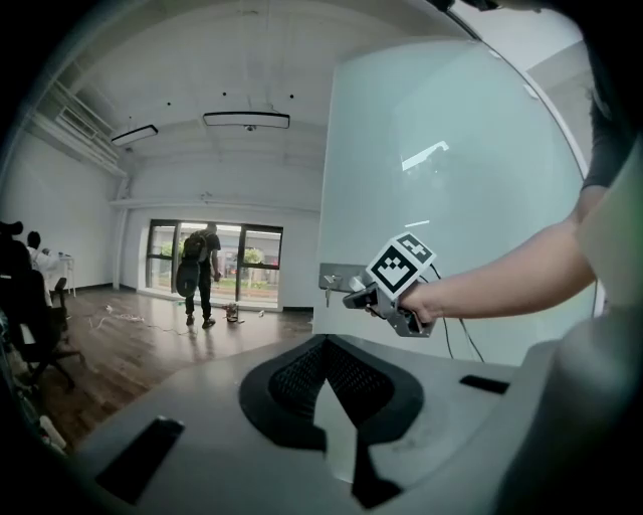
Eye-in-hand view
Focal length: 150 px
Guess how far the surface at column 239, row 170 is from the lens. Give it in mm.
About 2673 mm.
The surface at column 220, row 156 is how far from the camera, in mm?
About 2540 mm.
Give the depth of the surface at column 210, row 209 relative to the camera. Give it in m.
About 2.796 m.
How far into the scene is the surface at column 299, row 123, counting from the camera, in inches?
About 78.1 in.
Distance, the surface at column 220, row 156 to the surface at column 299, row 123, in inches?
About 75.3 in.
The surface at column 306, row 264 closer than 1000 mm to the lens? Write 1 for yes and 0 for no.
0
